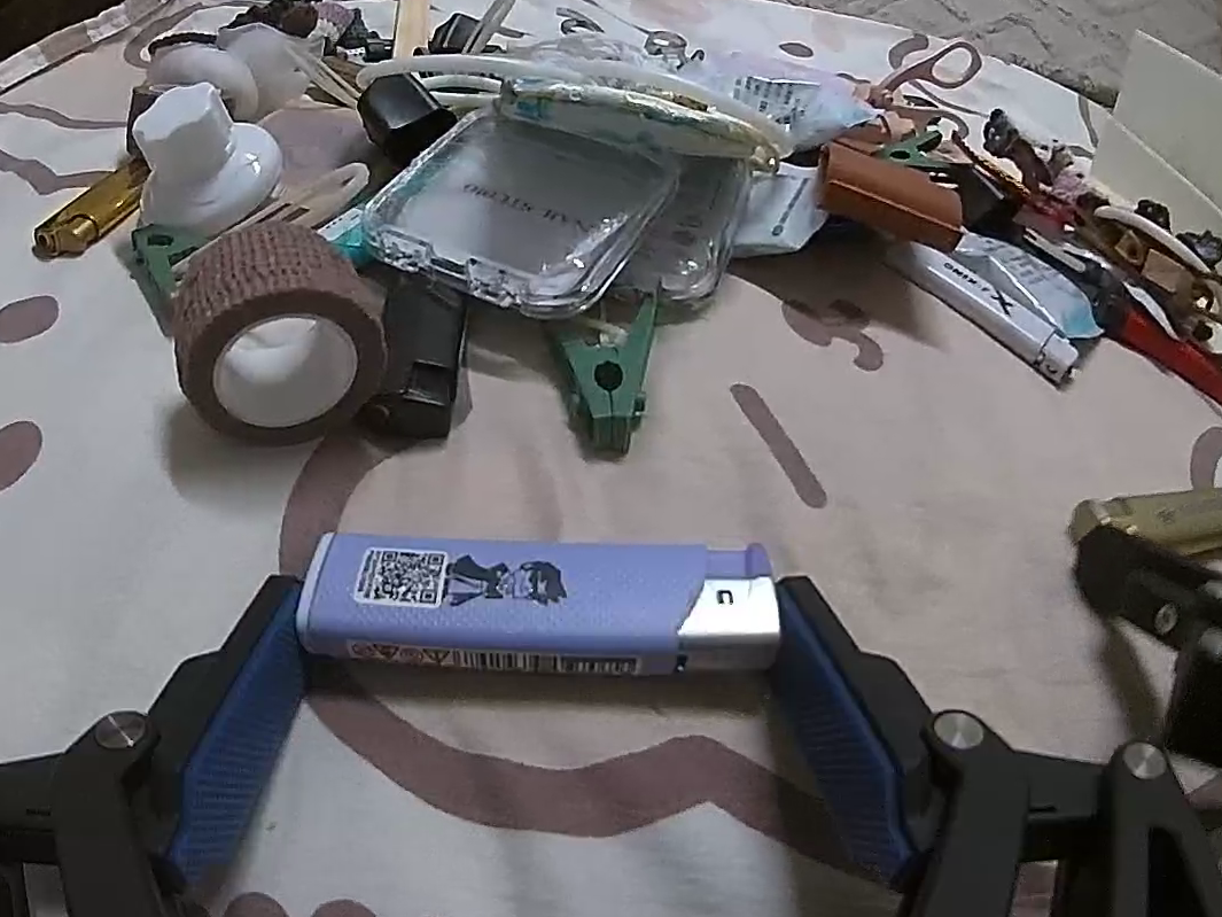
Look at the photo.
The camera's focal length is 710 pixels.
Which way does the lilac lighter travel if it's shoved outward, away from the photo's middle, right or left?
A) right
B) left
B
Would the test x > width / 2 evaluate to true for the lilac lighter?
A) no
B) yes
A
